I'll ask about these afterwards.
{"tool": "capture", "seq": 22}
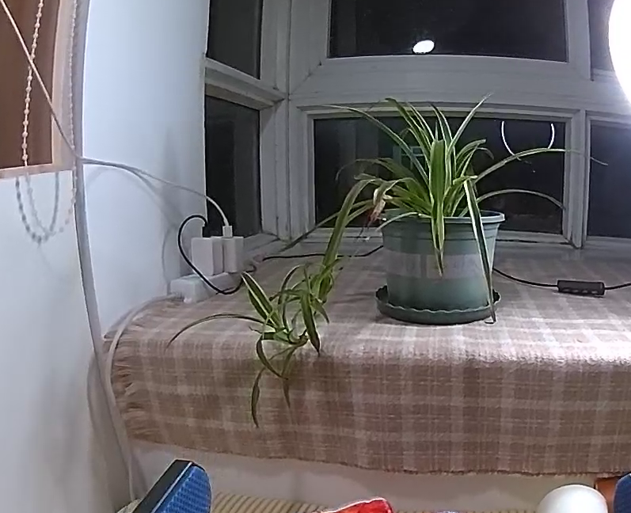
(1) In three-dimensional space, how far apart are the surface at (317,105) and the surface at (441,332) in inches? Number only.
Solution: 32.2
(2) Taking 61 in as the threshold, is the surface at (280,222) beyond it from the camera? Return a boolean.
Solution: False
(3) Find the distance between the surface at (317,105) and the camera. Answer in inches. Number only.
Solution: 45.5
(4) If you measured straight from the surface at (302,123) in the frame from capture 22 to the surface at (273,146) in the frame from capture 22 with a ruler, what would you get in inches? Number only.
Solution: 3.7
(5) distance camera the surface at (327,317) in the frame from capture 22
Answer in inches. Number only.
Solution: 22.1
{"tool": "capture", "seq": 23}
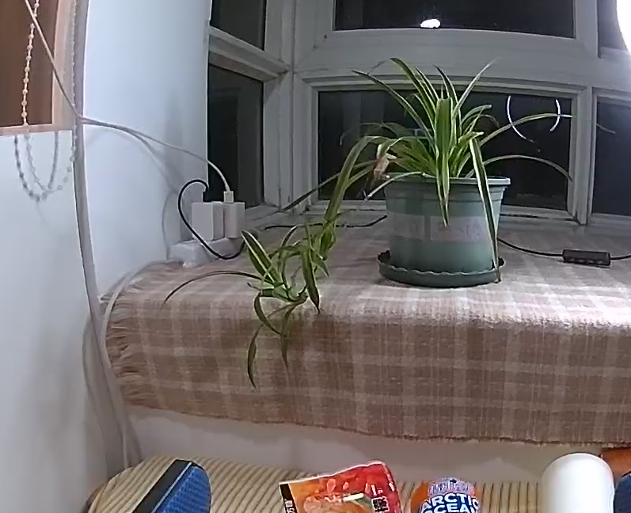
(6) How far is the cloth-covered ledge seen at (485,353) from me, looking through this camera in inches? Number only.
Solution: 16.4
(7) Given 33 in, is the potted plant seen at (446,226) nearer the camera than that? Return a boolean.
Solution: True
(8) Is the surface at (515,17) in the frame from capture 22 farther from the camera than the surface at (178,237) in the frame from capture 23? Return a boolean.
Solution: True
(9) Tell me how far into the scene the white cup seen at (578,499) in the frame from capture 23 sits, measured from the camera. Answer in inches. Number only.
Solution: 12.5
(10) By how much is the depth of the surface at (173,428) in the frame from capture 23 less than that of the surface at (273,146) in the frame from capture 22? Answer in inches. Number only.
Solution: 24.7
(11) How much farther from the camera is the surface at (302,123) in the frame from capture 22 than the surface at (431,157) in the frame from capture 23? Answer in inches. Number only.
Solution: 27.0
